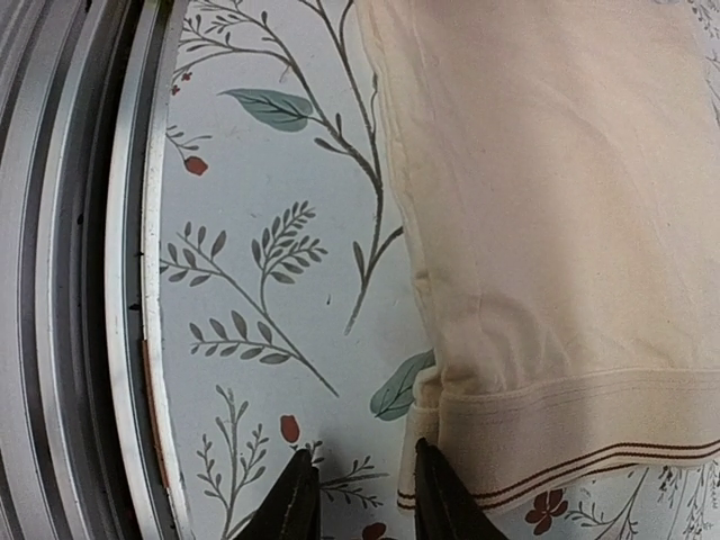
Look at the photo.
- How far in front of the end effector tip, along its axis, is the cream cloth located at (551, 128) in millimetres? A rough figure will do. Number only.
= 75
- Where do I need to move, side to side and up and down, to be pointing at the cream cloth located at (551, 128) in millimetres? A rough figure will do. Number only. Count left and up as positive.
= -71, 81
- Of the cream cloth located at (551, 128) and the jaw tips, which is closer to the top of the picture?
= the cream cloth located at (551, 128)
